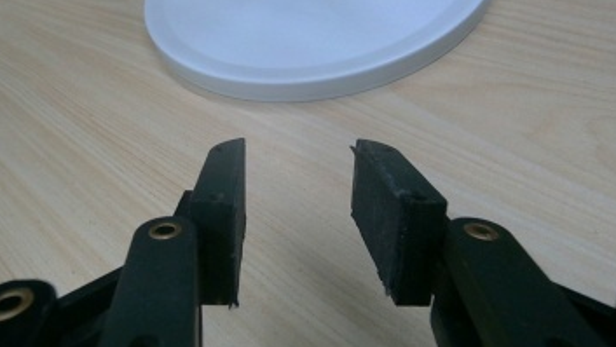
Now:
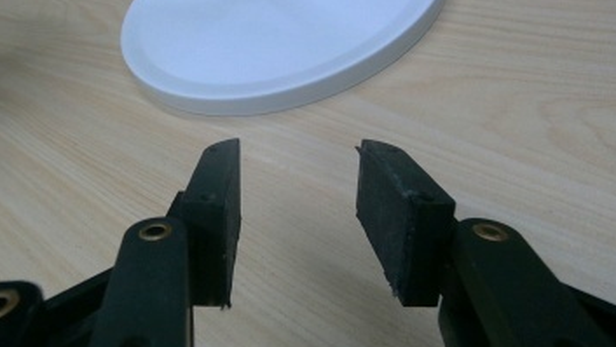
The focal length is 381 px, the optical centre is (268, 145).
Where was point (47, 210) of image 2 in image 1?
[59, 181]
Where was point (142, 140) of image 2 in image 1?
[162, 117]
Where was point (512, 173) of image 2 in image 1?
[555, 189]
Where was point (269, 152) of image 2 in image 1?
[299, 143]
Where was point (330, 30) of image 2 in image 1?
[370, 21]
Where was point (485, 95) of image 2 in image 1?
[529, 105]
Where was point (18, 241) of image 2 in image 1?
[27, 211]
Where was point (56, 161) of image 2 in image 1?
[70, 130]
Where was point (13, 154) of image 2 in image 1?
[23, 118]
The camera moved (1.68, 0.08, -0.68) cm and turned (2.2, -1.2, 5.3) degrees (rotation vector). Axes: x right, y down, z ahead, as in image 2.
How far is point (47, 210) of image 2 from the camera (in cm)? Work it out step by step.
Match in image 1: (59, 181)
Lens distortion: small
Without the rotation = (59, 181) rotated by (-2.2, 1.2, -5.3) degrees = (73, 214)
Shift in x = 73 − 47 = 26 px
Pixels from centre = 73 − 268 = -195 px
Depth = (focal length × move right − pixels from centre × move ahead) / shift = (381 × 1.68 − (-195) × (-0.68)) / 26 = (640.08 − 132.6) / 26 = 507.48 / 26 = 19.5 cm
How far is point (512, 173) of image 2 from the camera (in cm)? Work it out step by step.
Match in image 1: (555, 189)
Lens distortion: small
Without the rotation = (555, 189) rotated by (-2.2, 1.2, -5.3) degrees = (572, 177)
Shift in x = 572 − 512 = 60 px
Pixels from centre = 572 − 268 = 304 px
Depth = (focal length × move right − pixels from centre × move ahead) / shift = (381 × 1.68 − 304 × (-0.68)) / 60 = (640.08 − (-206.72)) / 60 = 846.8 / 60 = 14.1 cm
